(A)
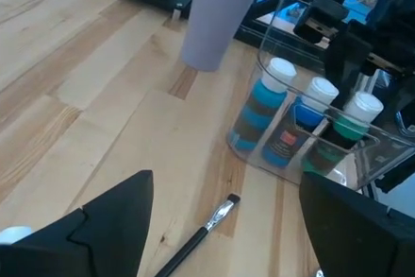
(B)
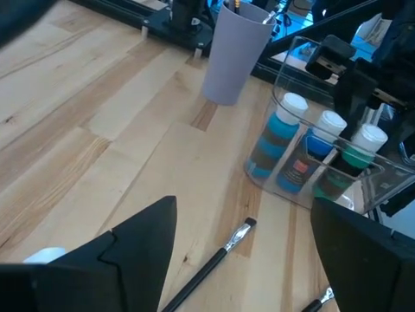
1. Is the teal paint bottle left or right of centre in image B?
right
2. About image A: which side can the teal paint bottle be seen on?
right
